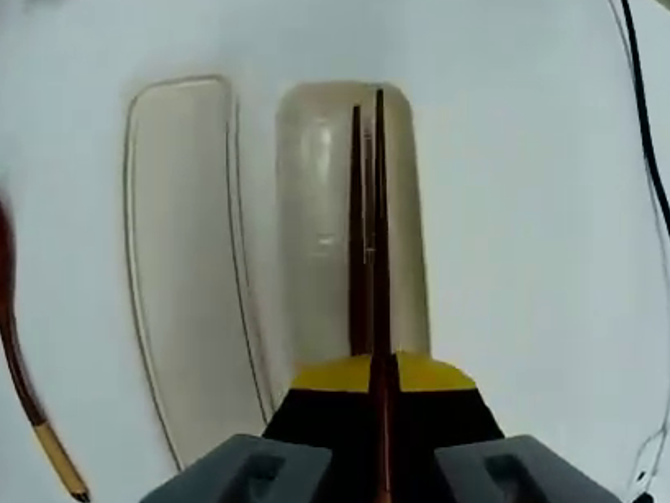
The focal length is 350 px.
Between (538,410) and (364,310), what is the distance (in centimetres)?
11.6

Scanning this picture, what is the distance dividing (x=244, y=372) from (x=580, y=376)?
17.9 cm

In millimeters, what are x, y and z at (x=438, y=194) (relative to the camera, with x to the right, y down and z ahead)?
(46, -25, 148)

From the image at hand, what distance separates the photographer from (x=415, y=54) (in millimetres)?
150

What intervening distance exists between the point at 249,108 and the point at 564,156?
0.167 m

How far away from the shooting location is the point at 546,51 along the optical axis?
159 millimetres

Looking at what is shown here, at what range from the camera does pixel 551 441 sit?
5.98 inches

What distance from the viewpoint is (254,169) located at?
0.140 metres

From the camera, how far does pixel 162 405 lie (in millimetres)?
134

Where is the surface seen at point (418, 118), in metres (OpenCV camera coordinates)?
(0.038, -0.061, 0.148)

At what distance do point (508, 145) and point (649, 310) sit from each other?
0.529ft

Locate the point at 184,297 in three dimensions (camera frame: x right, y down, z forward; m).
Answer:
(-0.064, 0.021, 0.136)

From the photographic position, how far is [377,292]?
12.2 centimetres

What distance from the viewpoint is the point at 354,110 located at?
5.59 inches

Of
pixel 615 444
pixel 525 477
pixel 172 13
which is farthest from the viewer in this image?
pixel 615 444

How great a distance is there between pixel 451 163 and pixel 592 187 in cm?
9.6

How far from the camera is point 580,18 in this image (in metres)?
0.164

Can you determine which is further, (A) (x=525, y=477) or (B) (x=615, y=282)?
(B) (x=615, y=282)

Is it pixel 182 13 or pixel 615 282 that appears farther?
pixel 615 282

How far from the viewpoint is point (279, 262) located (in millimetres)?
140

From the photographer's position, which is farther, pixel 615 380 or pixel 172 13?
pixel 615 380

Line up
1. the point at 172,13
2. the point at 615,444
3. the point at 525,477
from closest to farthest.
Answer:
the point at 525,477 < the point at 172,13 < the point at 615,444

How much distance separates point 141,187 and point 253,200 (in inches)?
2.08
